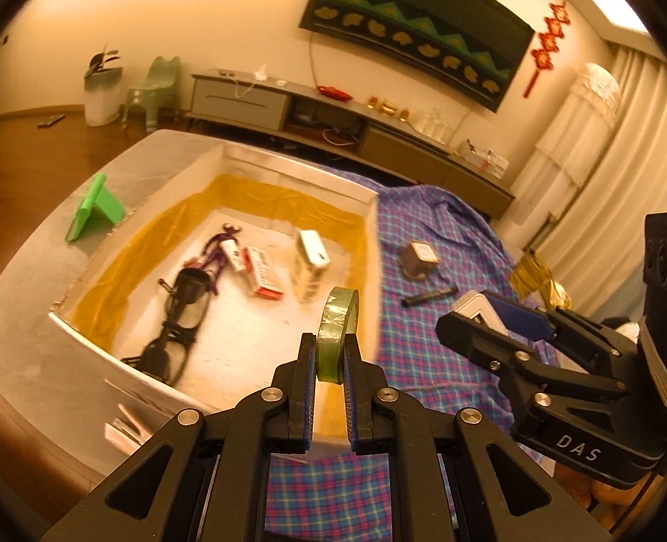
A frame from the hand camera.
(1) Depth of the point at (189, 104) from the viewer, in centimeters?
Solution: About 151.3cm.
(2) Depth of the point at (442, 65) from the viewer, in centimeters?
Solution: About 124.0cm.
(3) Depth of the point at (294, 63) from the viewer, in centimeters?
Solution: About 137.5cm.
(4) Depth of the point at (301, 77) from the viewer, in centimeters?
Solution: About 144.9cm.
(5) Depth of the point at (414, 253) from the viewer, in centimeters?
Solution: About 41.7cm.
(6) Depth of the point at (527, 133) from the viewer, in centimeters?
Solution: About 153.4cm.
